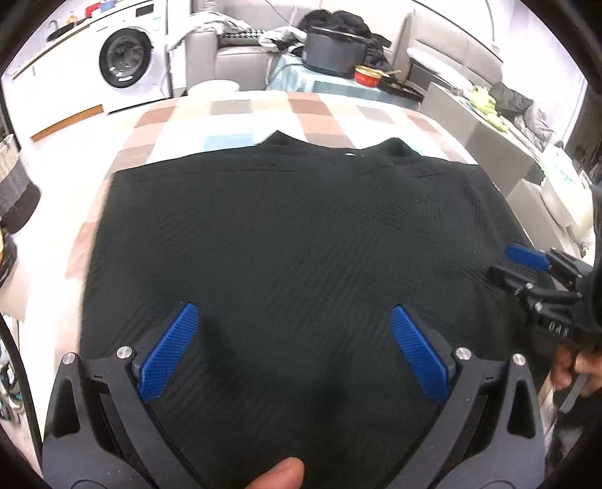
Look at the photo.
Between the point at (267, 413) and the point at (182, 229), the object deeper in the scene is the point at (182, 229).
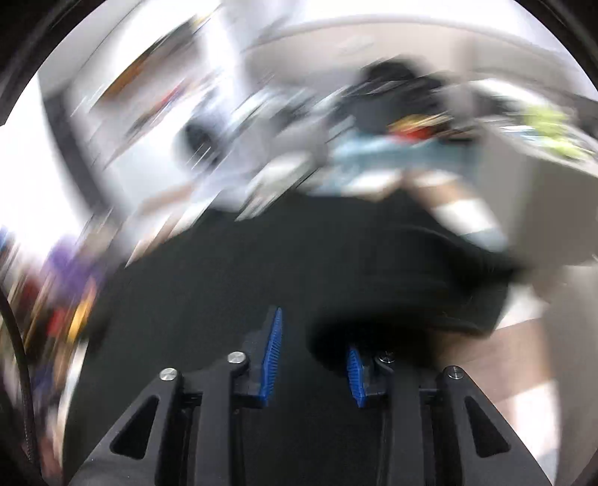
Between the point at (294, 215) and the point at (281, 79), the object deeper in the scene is the point at (281, 79).
